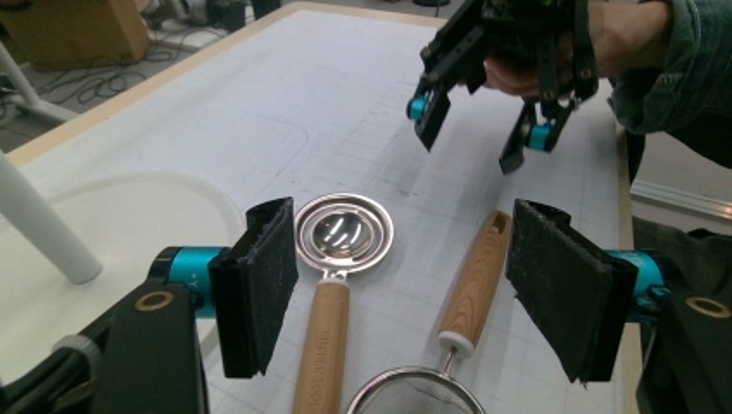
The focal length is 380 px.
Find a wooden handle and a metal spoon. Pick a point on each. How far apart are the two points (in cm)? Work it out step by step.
Wooden handle: at (323, 351), depth ≈ 19.6 cm
Metal spoon: at (344, 228), depth ≈ 26.9 cm
Offset across the image ≈ 6.0 cm
Depth offset = 26.9 − 19.6 = 7.3 cm
Total distance = √(offset across the image² + depth offset²) = √(6.0² + 7.3²) = 9.4 cm
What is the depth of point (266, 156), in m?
0.35
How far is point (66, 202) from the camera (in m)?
0.29
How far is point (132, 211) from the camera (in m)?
0.28
